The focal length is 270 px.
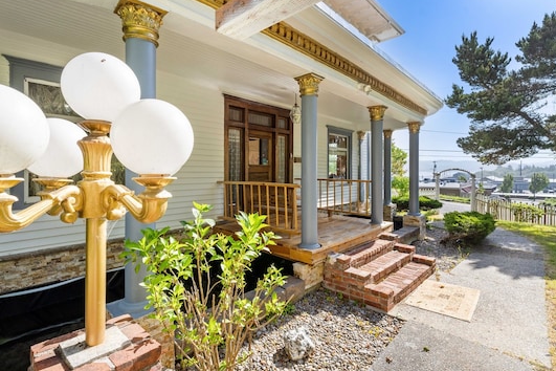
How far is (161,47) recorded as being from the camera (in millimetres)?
3537

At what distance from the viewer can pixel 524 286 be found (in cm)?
452

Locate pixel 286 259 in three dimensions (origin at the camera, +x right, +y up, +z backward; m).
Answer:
(0.12, -1.12, -4.20)

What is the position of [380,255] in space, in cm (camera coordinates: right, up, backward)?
(180, -122, -492)

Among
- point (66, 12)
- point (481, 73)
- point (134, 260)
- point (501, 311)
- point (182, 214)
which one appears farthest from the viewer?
point (481, 73)

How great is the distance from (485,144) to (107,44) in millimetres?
11169

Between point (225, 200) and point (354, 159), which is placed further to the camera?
point (354, 159)

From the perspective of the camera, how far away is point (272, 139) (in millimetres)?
6667

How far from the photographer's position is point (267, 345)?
9.21 ft

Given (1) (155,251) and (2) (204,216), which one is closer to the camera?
(1) (155,251)

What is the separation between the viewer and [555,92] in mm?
8851

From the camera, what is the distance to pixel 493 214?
11216mm

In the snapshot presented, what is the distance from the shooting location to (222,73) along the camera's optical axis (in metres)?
4.63

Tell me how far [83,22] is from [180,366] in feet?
12.3

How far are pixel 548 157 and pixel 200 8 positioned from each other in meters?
13.9

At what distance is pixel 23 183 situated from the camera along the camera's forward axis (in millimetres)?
3434

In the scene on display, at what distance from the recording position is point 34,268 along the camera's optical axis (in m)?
3.59

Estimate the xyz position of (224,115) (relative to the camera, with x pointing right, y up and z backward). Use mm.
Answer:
(-1132, 1472, -5591)

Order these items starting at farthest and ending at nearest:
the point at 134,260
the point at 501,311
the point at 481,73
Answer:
the point at 481,73 → the point at 501,311 → the point at 134,260

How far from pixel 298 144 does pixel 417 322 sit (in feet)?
16.4

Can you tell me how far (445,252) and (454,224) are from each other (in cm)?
73

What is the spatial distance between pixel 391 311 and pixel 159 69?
499cm
